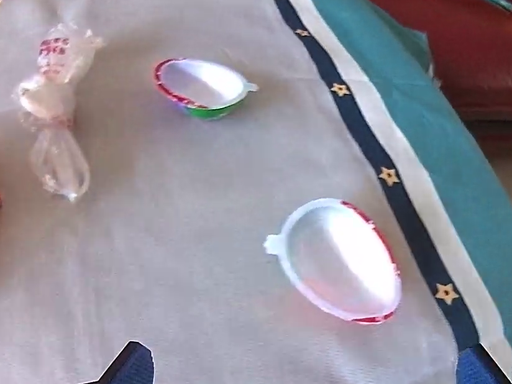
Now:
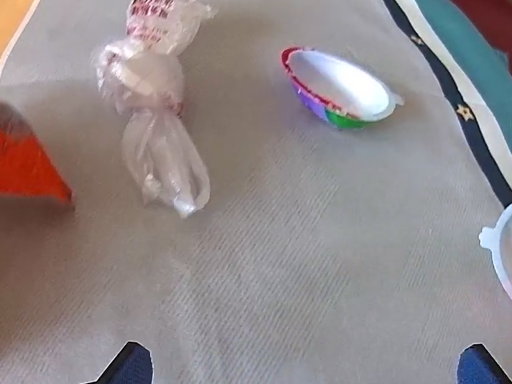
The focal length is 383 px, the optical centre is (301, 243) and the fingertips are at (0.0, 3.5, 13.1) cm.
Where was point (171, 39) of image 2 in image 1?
[68, 70]
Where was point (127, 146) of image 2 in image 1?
[33, 157]
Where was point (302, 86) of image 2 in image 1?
[166, 90]
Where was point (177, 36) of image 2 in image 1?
[73, 67]
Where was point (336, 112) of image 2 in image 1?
[191, 106]
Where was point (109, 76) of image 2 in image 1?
[22, 106]
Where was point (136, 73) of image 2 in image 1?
[36, 101]
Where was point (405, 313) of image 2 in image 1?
[254, 266]
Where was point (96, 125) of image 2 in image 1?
[18, 143]
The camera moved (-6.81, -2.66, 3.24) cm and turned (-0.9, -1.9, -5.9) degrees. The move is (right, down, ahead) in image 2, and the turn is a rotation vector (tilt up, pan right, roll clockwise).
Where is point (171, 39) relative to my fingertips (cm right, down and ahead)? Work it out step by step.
Same point in image 1: (68, 70)
Lens distortion: too large to triangulate
Depth by eye ≈ 17.3 cm
Right of the camera ≈ -6.9 cm
Down from the camera ≈ -10.8 cm
Offset = (right, down, depth) - fingertips = (-6.9, -10.8, 17.3) - (0.0, 3.5, 13.1) = (-6.9, -14.3, 4.2) cm
Would the fingertips close on that exact spot? no
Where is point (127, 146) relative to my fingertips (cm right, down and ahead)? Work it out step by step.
Same point in image 1: (33, 157)
Lens distortion: too large to triangulate
Depth by eye ≈ 15.1 cm
Right of the camera ≈ -7.6 cm
Down from the camera ≈ -4.2 cm
Offset = (right, down, depth) - fingertips = (-7.6, -4.2, 15.1) - (0.0, 3.5, 13.1) = (-7.6, -7.7, 2.0) cm
Would the fingertips close on that exact spot? no
